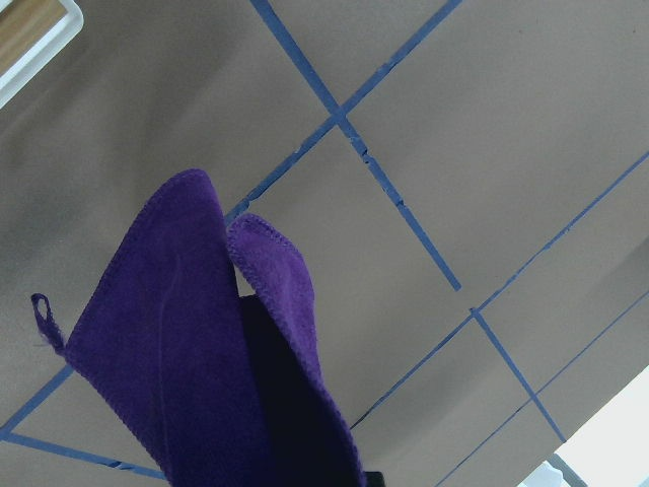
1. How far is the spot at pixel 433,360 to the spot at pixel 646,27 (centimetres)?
48.5 cm
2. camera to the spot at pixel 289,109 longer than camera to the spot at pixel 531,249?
no
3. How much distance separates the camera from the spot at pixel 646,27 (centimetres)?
52.5 cm
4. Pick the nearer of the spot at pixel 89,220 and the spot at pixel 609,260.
the spot at pixel 89,220
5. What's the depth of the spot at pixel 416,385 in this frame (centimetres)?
69.6 cm
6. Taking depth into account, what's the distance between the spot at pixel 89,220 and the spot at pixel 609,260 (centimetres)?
77.7 cm
